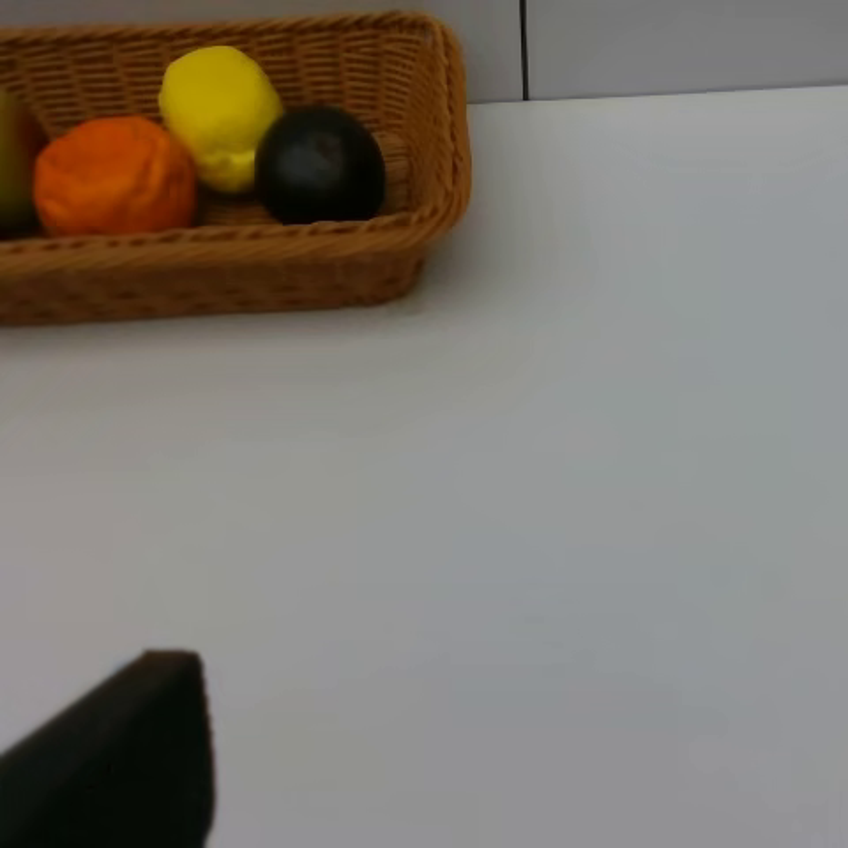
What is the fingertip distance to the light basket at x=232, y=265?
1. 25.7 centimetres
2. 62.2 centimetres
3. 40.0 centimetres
3. 40.0 centimetres

